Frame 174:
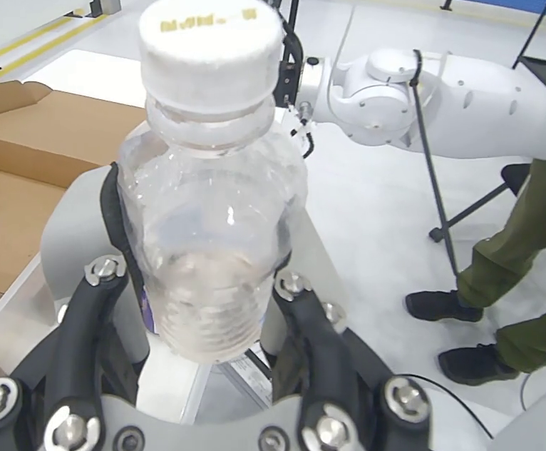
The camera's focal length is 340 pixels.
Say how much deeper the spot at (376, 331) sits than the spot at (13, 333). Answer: 0.98 meters
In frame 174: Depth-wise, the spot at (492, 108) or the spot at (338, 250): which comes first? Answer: the spot at (492, 108)
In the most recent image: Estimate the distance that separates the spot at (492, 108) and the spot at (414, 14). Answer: 4.34 meters
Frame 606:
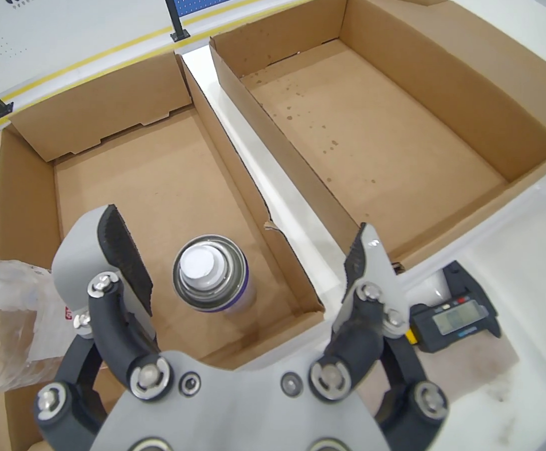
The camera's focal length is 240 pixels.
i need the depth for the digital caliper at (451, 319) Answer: 0.20 meters
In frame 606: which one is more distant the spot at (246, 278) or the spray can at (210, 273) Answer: the spot at (246, 278)
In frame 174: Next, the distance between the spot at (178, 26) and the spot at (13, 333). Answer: 0.35 meters
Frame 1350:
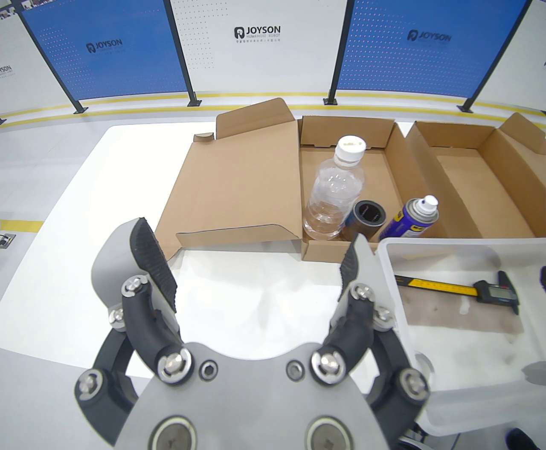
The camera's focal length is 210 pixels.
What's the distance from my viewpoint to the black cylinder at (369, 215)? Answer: 0.33 meters
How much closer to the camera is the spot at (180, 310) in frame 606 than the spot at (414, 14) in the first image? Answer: 3.65 meters
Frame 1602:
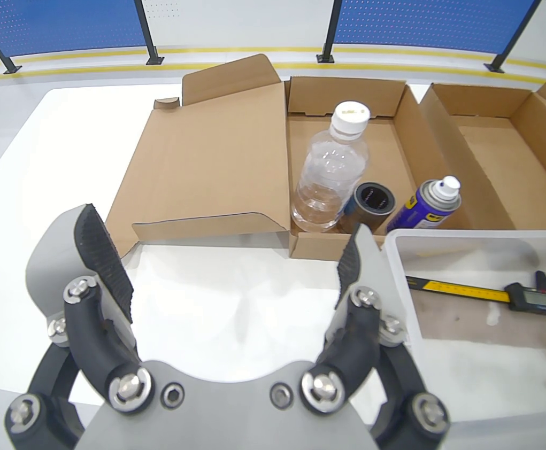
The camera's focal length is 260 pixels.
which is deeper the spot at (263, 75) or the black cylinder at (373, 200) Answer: the spot at (263, 75)
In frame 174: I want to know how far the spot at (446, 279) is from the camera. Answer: 1.48 meters
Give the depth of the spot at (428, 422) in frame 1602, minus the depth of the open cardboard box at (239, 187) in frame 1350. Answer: -0.32 meters
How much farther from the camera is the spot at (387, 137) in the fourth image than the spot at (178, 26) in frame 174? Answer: 0.42 meters
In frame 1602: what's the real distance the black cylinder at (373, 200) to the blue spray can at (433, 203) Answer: 0.06 meters
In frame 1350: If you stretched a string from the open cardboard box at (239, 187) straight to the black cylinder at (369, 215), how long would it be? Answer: 0.23 meters
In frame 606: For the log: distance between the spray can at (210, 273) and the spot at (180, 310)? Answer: 0.13 meters
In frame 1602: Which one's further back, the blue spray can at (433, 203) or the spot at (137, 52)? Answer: the spot at (137, 52)
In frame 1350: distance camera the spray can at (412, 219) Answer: 0.28 meters
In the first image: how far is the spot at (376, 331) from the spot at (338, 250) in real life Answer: 0.35 meters
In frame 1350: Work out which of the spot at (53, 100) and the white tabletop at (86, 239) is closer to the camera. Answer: the white tabletop at (86, 239)
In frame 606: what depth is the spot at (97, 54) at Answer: 1.55 meters
